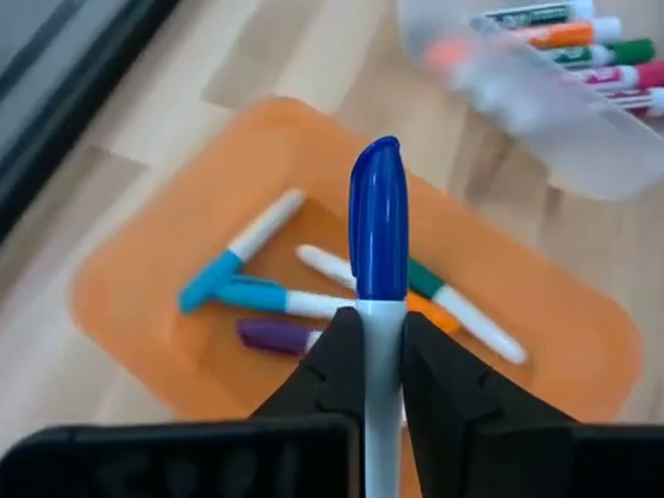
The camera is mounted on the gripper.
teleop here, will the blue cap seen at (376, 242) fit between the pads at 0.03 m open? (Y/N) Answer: Y
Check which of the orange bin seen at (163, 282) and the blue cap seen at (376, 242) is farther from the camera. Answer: the orange bin
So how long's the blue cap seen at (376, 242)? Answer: 0.04 m
